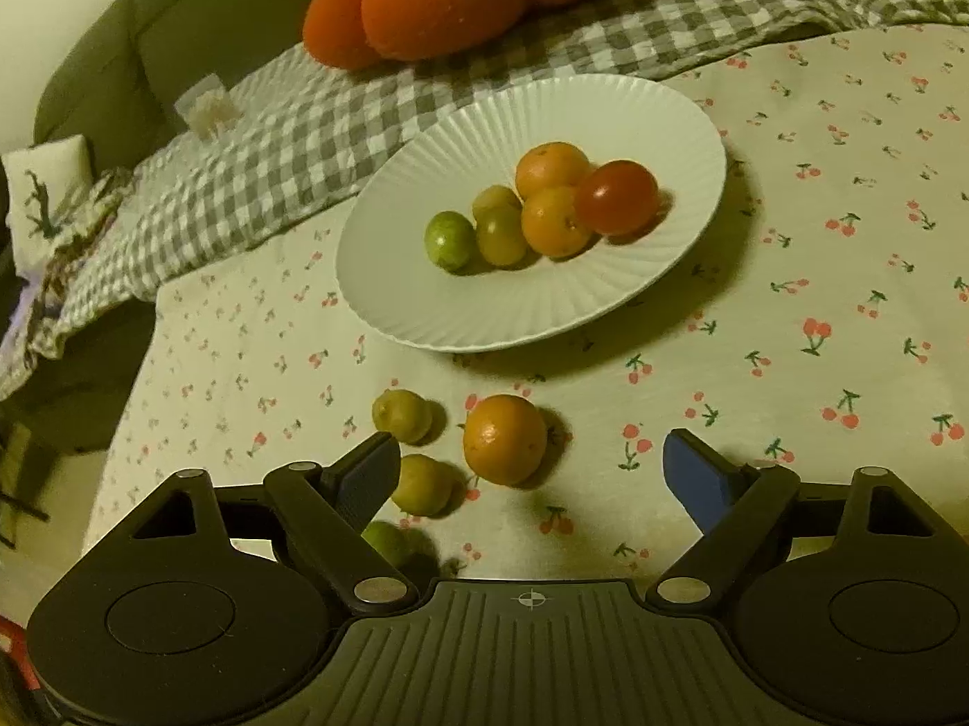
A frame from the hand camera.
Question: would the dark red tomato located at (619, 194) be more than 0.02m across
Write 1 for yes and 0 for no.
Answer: 1

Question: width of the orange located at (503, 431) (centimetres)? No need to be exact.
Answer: 3cm wide.

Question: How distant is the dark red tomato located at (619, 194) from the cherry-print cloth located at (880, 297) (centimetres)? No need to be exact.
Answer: Estimated: 12cm.

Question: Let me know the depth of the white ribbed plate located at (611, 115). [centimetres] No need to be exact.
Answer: The camera is 28cm from the white ribbed plate located at (611, 115).

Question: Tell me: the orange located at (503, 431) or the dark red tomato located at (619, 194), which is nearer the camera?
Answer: Going with the orange.

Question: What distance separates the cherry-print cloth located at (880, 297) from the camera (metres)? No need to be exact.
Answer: Somewhere near 0.18m.

